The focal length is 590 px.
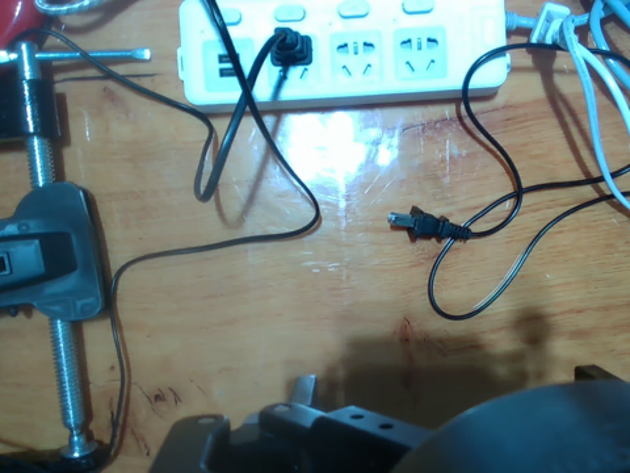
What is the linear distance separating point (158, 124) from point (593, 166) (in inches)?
12.29

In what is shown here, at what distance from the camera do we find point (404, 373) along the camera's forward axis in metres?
0.424

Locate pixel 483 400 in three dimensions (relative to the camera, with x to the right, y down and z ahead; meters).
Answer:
(0.121, 0.117, 0.421)

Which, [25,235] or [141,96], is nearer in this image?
[25,235]

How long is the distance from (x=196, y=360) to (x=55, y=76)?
225mm

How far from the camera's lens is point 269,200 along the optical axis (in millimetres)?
427

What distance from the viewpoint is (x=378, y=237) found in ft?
1.391

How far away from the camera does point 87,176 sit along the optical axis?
43.3cm

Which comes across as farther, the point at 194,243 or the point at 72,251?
the point at 194,243

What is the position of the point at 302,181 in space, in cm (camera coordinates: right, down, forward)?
(-0.9, -3.9, 42.3)

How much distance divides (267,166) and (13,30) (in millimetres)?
190

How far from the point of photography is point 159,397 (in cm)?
43.3

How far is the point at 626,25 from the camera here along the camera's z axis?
1.248 ft

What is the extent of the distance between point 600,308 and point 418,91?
0.201 meters

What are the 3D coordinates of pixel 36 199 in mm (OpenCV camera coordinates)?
(-184, -25, 401)

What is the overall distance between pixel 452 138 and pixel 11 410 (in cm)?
37.2

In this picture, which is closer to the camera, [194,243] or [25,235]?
[25,235]

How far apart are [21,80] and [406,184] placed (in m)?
0.268

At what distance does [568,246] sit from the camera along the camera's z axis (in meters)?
0.418

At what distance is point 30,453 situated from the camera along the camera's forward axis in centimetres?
43.6

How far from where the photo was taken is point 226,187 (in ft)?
1.406
